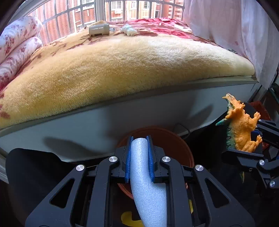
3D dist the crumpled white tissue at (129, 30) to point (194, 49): 0.244 m.
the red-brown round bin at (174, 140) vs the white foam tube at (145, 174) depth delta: 0.263 m.
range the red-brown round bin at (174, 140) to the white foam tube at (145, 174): 0.288 m.
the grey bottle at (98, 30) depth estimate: 0.277 m.
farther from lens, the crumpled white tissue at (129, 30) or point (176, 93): The crumpled white tissue at (129, 30).
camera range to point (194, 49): 0.168 m.
